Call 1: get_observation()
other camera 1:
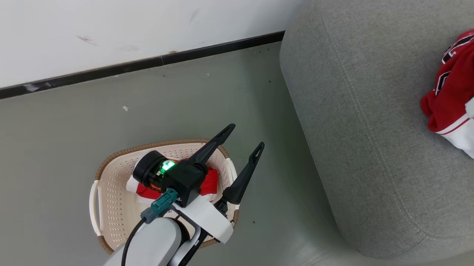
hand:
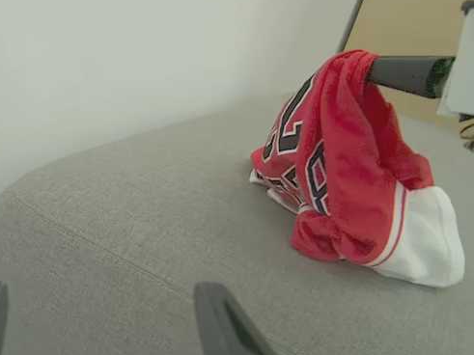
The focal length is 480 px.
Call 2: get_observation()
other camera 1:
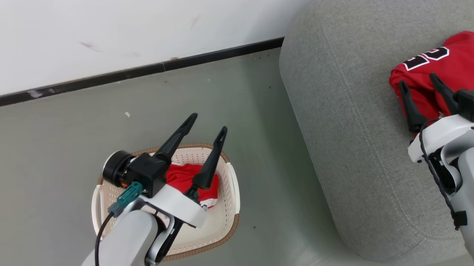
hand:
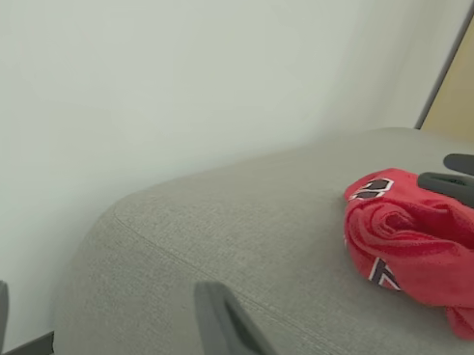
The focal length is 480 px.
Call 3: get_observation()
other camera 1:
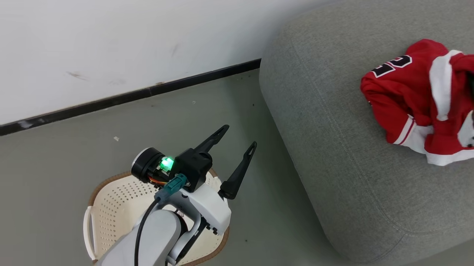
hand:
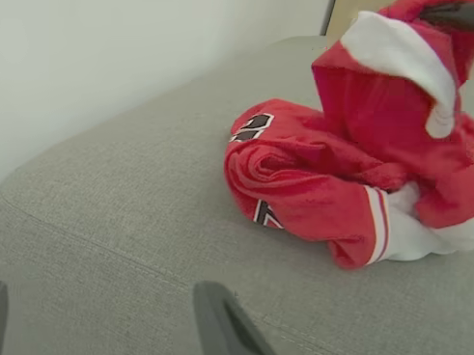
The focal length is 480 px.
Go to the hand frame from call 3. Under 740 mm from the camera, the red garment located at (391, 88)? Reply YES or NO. YES.
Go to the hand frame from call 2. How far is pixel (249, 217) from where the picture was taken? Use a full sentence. Pixel (249, 217) appears at a camera distance of 491 mm.
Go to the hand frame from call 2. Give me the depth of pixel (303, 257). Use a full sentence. The distance from the camera to pixel (303, 257) comes out to 442 mm.
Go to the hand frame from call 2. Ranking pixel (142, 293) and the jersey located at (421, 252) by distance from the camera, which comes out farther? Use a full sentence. From the camera's viewpoint, the farther of pixel (142, 293) and the jersey located at (421, 252) is pixel (142, 293).
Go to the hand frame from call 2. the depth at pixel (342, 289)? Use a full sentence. The z-distance from the camera to pixel (342, 289) is 413 mm.
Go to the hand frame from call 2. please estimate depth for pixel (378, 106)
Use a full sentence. The z-distance from the camera to pixel (378, 106) is 1398 mm.
